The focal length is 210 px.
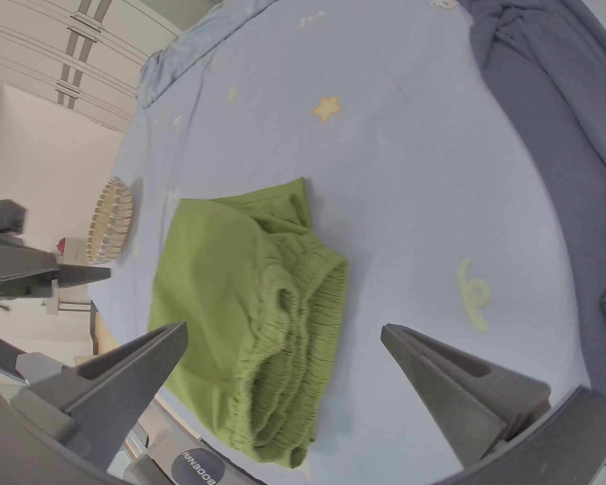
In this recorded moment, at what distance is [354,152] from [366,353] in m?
0.176

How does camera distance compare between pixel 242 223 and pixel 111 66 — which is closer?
pixel 242 223

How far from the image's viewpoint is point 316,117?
0.722 feet

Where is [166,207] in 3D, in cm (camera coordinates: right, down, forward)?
(-27.3, -6.6, 37.0)

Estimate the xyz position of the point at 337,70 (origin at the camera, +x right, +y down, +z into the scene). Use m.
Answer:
(0.048, -0.210, 0.215)

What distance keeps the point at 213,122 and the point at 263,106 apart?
130mm

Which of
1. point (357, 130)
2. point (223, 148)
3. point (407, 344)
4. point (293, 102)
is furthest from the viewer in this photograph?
point (223, 148)

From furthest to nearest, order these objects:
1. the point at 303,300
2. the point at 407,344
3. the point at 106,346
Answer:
the point at 106,346
the point at 303,300
the point at 407,344

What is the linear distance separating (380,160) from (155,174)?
51.9 cm

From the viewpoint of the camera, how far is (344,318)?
173 mm

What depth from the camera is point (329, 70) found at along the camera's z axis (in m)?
0.221

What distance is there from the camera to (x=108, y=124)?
56.67 inches

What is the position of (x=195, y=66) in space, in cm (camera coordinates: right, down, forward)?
(-33.1, -55.5, 48.8)

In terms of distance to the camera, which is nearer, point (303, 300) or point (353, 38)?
point (303, 300)

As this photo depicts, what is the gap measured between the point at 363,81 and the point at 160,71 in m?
0.982

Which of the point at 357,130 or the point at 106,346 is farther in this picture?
the point at 106,346

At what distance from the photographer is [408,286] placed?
15.3 cm

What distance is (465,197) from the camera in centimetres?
13.9

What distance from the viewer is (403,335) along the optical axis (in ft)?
0.276

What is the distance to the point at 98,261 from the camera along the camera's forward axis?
1.383 feet

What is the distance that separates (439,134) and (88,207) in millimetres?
3725

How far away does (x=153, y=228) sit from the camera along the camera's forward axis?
1.275 feet

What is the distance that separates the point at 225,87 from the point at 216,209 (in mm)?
307
